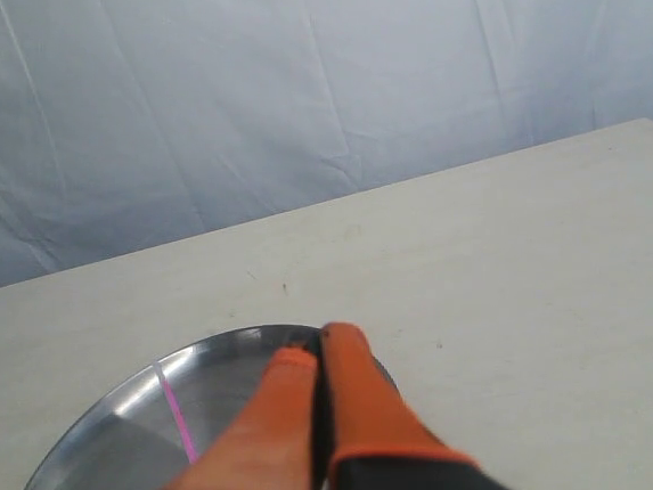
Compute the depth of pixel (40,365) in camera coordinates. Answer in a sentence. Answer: Pixel (40,365) sits 22.3 inches from the camera.
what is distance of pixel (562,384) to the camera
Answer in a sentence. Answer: The scene depth at pixel (562,384) is 14.7 inches.
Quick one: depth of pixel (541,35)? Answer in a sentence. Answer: In this image, the depth of pixel (541,35) is roughly 28.7 inches.
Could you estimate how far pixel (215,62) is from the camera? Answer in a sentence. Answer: Seen from the camera, pixel (215,62) lies at a depth of 29.1 inches.
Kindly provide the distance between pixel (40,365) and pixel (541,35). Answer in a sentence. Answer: A string stretched from pixel (40,365) to pixel (541,35) would measure 27.8 inches.
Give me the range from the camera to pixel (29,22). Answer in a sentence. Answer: Looking through the camera, pixel (29,22) is about 28.1 inches away.
